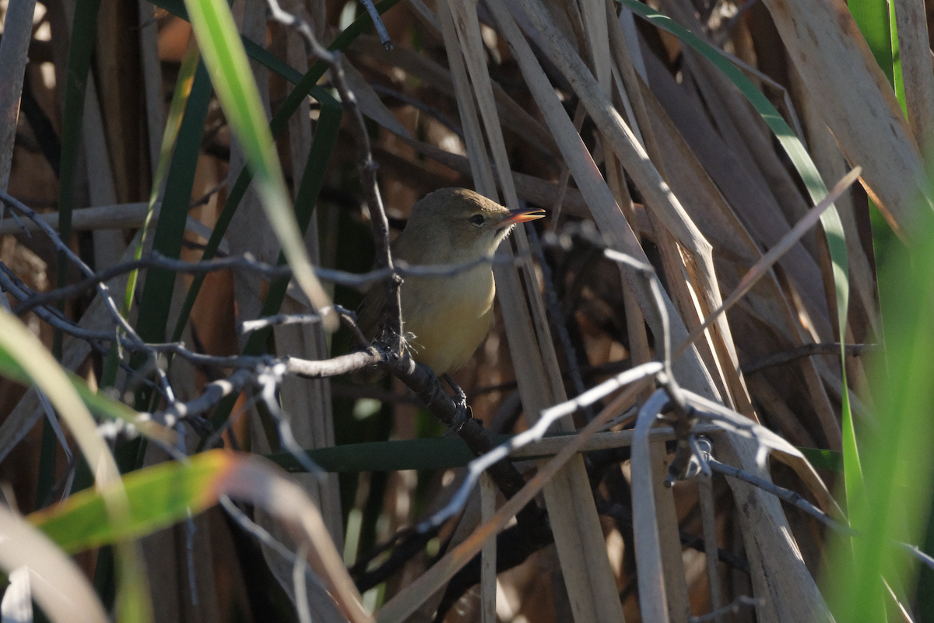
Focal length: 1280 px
distance camera to the surface at (875, 22) ... 49.0 cm.
distance camera to the dark twig at pixel (248, 266) ... 36.0 cm.
distance camera to the green leaf at pixel (144, 498) ... 33.4 cm.
distance camera to the surface at (437, 457) ... 51.7 cm.
